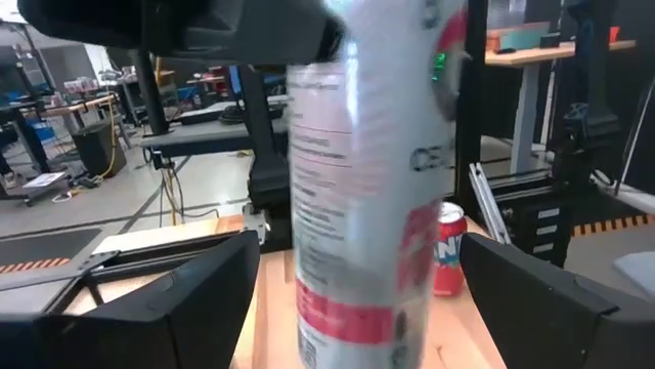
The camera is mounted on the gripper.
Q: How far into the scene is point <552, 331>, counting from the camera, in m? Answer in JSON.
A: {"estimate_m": 0.069}
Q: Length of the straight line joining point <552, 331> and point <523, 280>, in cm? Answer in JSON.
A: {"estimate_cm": 1.2}
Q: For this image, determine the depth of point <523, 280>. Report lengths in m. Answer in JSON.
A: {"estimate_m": 0.077}
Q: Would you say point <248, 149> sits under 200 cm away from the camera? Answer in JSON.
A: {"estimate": true}
